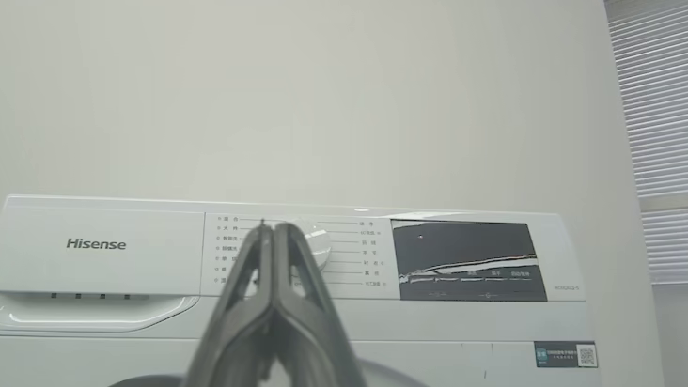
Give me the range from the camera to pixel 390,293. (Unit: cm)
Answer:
Estimated at 47.7 cm.
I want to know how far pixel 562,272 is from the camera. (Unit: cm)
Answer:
Looks like 53.5 cm.
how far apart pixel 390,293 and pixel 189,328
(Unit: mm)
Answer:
Somewhere around 203 mm.
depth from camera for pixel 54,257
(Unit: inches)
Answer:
Somewhere near 15.8 in.
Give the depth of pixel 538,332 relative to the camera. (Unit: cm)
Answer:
50.0 cm.
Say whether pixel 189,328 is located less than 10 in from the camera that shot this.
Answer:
no
